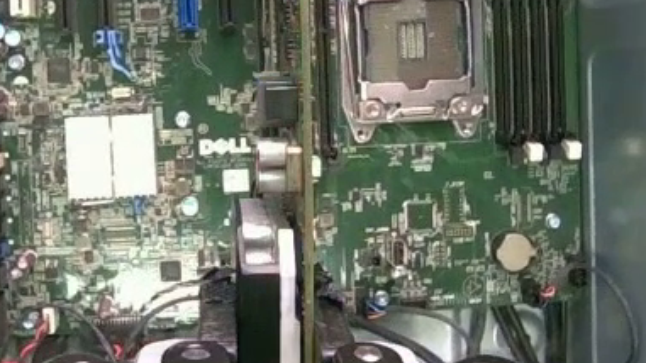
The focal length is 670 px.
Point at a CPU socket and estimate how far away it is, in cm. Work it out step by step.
Location: (411, 21)
Edge pixels: (339, 43), (479, 38)
Size in pixels = √((479 - 339)² + (43 - 38)²) = 140 px
True size ≈ 7.5 cm
Depth = focal length · true size / size in pixels = 670 · 7.5 / 140 = 35.9 cm
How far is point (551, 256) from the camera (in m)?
0.358
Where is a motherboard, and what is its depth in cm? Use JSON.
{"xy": [139, 65], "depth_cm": 34.1}
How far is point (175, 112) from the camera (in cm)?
34.3
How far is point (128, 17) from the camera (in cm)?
34.0
